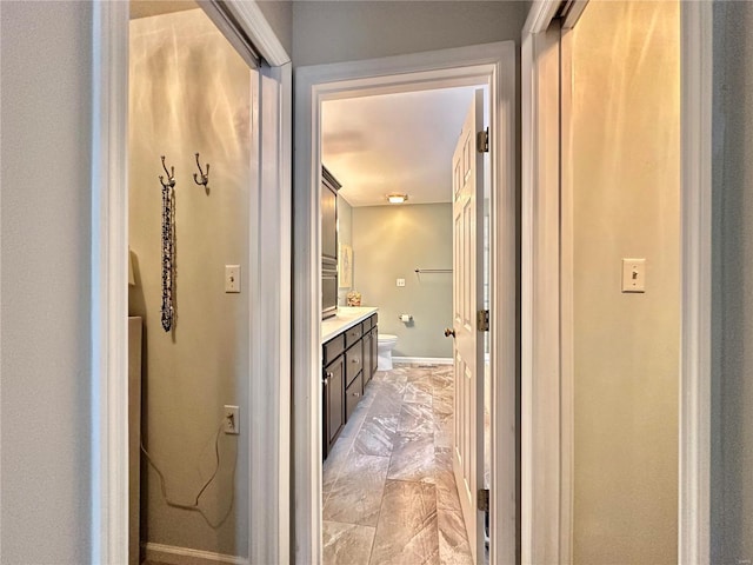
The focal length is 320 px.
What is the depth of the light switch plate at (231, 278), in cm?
138.1
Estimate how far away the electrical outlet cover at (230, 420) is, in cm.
139.7
